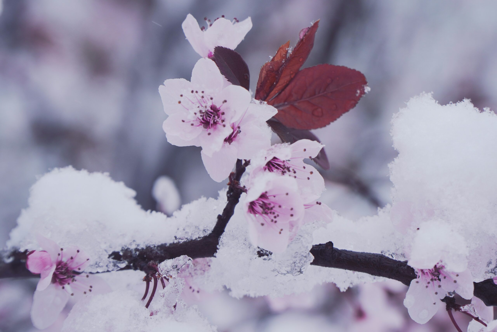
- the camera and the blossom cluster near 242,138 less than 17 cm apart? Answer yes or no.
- Yes
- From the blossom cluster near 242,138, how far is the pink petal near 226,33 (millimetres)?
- Approximately 31 mm
